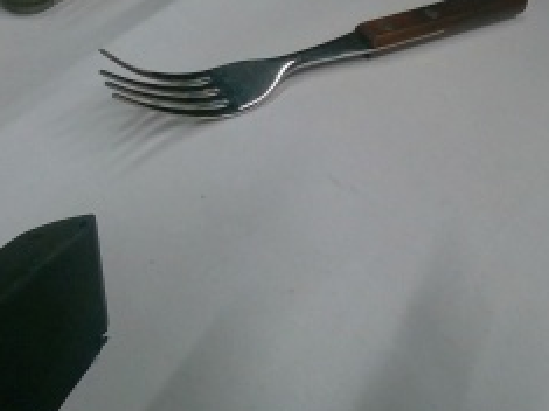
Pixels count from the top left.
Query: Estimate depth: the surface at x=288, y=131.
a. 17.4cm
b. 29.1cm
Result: a
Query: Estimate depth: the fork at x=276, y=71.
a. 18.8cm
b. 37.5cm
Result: a
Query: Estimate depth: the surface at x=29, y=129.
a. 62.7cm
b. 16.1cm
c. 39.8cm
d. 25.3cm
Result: b
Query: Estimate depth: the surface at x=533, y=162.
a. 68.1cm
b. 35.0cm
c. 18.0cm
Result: c
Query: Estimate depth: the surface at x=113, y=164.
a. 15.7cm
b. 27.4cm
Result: a
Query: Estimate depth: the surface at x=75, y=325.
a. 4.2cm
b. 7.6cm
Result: b
